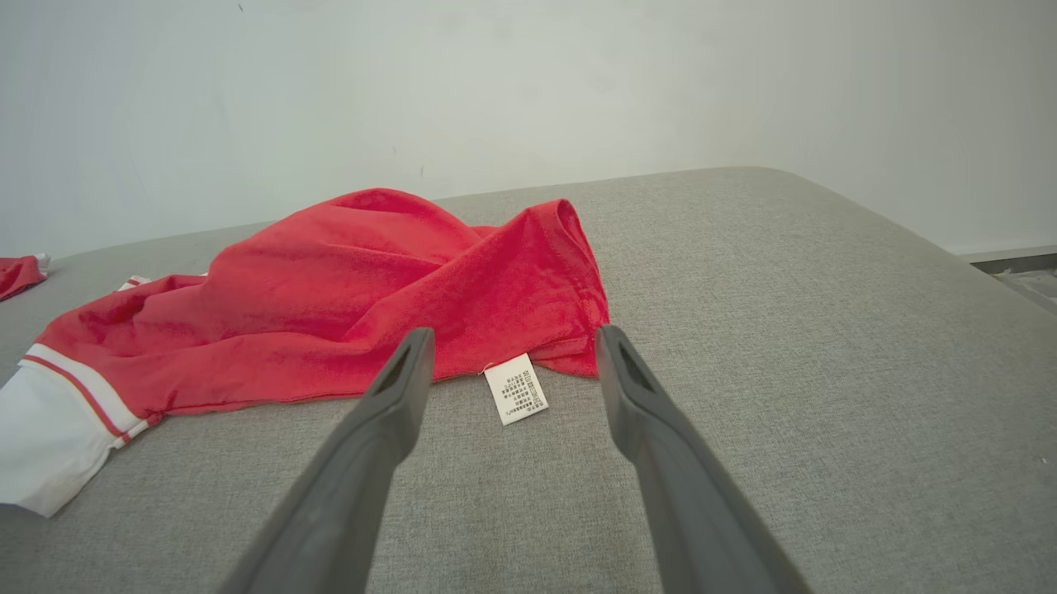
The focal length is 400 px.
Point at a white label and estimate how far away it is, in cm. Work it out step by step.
Position in the image: (516, 387)
Endpoints: (505, 362), (526, 417)
Span in pixels = √((526 − 505)² + (417 − 362)²) = 59 px
Real span ≈ 3.2 cm
Distance = focal length × real span / span in pixels = 400 × 3.2 / 59 = 21.7 cm
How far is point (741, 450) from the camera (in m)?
0.185
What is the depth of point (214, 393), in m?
0.219
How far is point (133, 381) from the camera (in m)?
0.222
